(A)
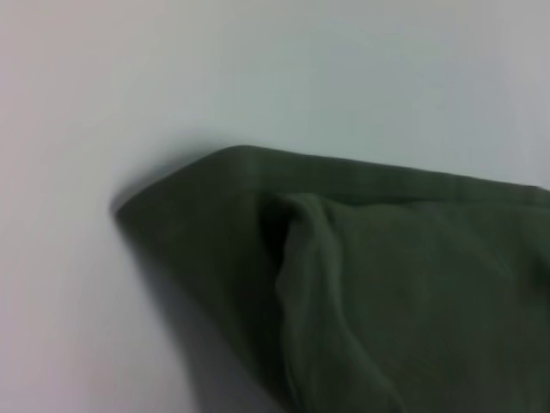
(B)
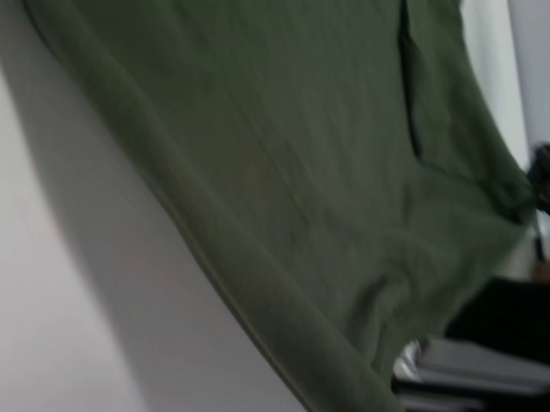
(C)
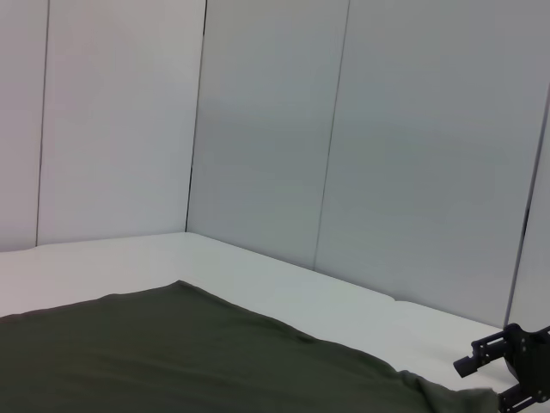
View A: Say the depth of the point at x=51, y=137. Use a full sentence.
By my estimate, the point at x=51, y=137 is 0.169m from the camera.
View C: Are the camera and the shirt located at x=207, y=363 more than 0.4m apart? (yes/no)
yes
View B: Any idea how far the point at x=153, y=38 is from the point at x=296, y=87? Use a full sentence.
The distance of the point at x=153, y=38 from the point at x=296, y=87 is about 0.104m.
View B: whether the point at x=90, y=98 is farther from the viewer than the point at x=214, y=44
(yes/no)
no
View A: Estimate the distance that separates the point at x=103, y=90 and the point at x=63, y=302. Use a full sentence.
The distance from the point at x=103, y=90 to the point at x=63, y=302 is 0.074m.
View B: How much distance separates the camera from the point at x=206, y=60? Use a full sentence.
The point at x=206, y=60 appears at a camera distance of 0.247m.
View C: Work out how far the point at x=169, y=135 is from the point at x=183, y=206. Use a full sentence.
The point at x=169, y=135 and the point at x=183, y=206 sit about 0.178m from each other.
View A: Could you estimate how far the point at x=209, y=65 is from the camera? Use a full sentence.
In camera coordinates, the point at x=209, y=65 has a depth of 0.220m.
